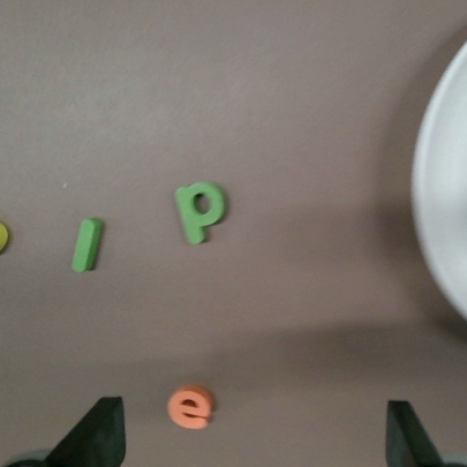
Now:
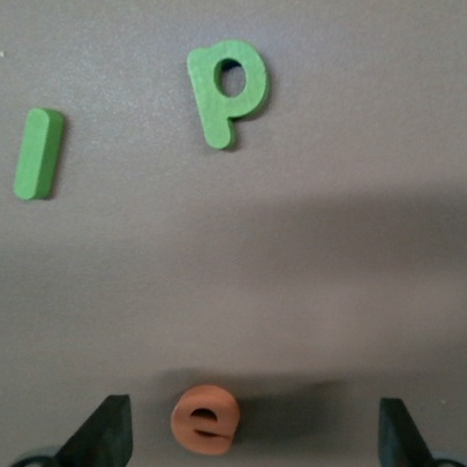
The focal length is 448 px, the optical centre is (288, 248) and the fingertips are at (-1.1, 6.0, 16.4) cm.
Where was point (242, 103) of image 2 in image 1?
[209, 218]
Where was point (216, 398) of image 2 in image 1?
[197, 393]
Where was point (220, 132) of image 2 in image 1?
[196, 234]
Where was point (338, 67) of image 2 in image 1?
[268, 197]
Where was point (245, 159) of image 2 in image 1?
[212, 248]
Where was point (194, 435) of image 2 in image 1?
[183, 416]
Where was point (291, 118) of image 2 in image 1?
[239, 225]
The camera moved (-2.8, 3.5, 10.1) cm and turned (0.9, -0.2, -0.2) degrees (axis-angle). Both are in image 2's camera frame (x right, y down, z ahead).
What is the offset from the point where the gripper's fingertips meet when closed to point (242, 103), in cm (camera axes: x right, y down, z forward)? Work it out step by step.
Same point in image 1: (209, 218)
Lens distortion: small
With the camera's turn undone = (209, 218) rotated by (-0.9, 0.2, 0.2) degrees = (211, 225)
Disparity in y = 225 − 103 = 122 px
Pixels from centre = 225 − 248 = -23 px
Depth = (focal length × move down − pixels from centre × move ahead) / disparity = (448 × 3.5 − (-23) × 10.1) / 122 = (1568 − (-232.3)) / 122 = 1800.3 / 122 = 14.8 cm
Right of the camera = (x − centre x) × depth / focal length = (242 − 288) × 14.8 / 448 = -1.5 cm
Down from the camera = (y − centre y) × depth / focal length = (103 − 248) × 14.8 / 448 = -4.8 cm
Offset = (right, down, depth) − fingertips = (-1.5, -4.8, 14.8) − (-1.1, 6.0, 16.4) = (-0.4, -10.8, -1.6) cm
Would the fingertips close on that exact spot? no
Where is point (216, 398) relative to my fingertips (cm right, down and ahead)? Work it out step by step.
Same point in image 1: (197, 393)
Lens distortion: small, but the shift is too small to rely on once the turn is undone
Depth ≈ 16.8 cm
Right of the camera = (x − centre x) × depth / focal length = (216 − 288) × 16.8 / 448 = -2.7 cm
Down from the camera = (y − centre y) × depth / focal length = (398 − 248) × 16.8 / 448 = 5.6 cm
Offset = (right, down, depth) − fingertips = (-2.7, 5.6, 16.8) − (-1.1, 6.0, 16.4) = (-1.6, -0.4, 0.4) cm
Would the fingertips close on that exact spot? yes
